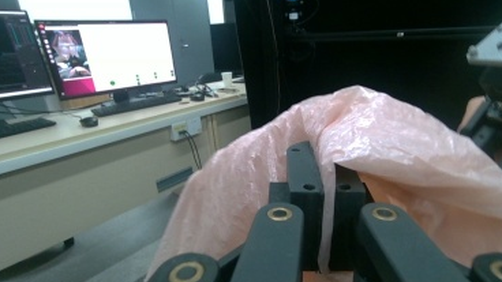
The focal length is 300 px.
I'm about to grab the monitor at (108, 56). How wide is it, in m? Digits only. 0.354
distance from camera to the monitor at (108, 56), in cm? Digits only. 149.6
